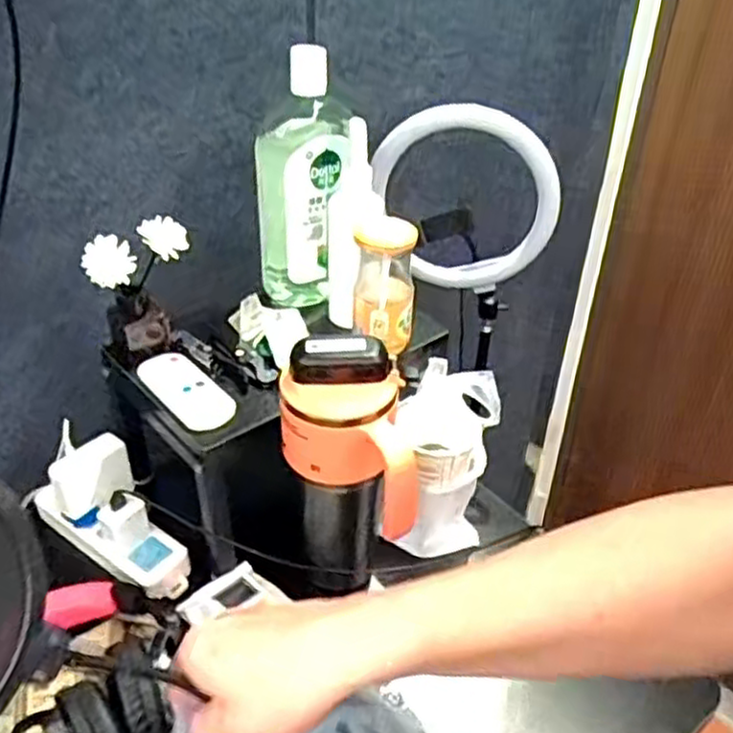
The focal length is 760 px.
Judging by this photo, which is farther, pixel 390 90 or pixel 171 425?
pixel 390 90

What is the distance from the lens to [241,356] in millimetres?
752

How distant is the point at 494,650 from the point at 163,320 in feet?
1.625

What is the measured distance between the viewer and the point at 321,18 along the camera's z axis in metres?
0.874

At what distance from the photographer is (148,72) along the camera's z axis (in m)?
0.761

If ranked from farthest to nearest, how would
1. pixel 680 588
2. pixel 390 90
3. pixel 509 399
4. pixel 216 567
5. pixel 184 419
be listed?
pixel 509 399 → pixel 390 90 → pixel 216 567 → pixel 184 419 → pixel 680 588

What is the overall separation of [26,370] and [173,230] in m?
0.273

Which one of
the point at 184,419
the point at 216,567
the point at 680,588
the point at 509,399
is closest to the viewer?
the point at 680,588

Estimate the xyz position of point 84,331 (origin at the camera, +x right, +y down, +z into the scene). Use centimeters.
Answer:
(-31.0, -3.9, 85.3)

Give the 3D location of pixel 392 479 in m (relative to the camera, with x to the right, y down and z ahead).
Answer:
(0.021, 0.093, 0.626)

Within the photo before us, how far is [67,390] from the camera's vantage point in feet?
2.872

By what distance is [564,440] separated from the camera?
71.50 inches

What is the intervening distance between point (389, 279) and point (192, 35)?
30.7 cm

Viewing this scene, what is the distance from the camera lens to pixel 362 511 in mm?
726

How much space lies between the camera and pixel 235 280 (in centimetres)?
95.5

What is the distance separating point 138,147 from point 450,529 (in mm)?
516

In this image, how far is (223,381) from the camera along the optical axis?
2.400 feet

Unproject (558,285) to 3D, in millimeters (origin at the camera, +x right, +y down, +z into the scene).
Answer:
(370, -157, 1467)

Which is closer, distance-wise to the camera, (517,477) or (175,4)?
(175,4)

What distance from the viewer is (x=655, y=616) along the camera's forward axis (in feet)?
1.240

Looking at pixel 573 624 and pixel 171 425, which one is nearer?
pixel 573 624

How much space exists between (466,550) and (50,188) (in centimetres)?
55.8

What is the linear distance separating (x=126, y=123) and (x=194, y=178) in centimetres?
10.3
